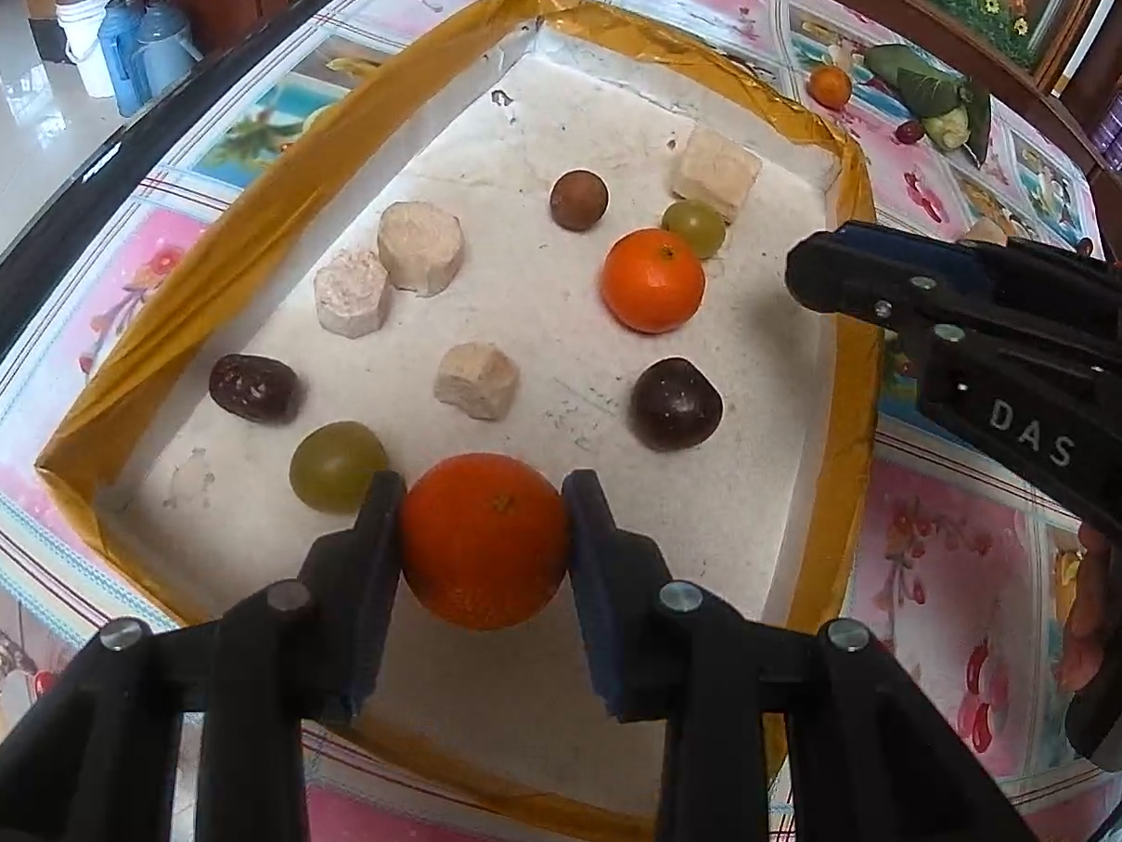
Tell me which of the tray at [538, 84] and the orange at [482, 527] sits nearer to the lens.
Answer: Going with the orange.
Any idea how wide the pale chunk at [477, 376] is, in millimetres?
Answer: It measures about 23 mm.
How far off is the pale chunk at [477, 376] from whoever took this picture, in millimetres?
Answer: The camera is 153 mm from the pale chunk at [477, 376].
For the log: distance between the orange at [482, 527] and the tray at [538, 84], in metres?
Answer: It's about 0.231 m.
